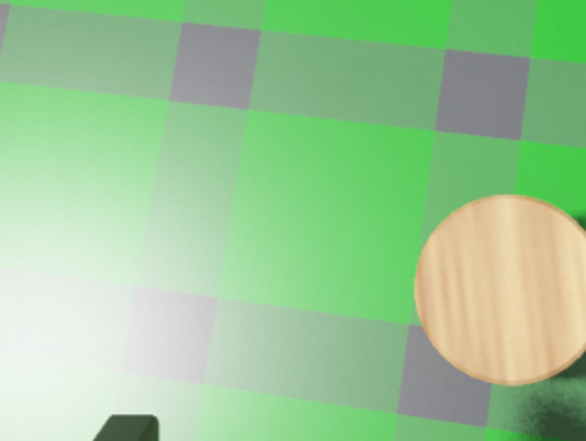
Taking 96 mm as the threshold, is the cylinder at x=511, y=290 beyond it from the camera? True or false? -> true
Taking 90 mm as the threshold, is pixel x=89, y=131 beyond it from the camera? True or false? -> true
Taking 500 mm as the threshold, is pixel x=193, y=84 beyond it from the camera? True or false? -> false
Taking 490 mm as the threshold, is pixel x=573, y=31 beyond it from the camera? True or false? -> false
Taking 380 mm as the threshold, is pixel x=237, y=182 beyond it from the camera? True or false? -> false
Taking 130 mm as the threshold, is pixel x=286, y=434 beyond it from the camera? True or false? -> true
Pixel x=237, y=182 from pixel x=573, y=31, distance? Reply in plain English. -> Just about 78 mm.
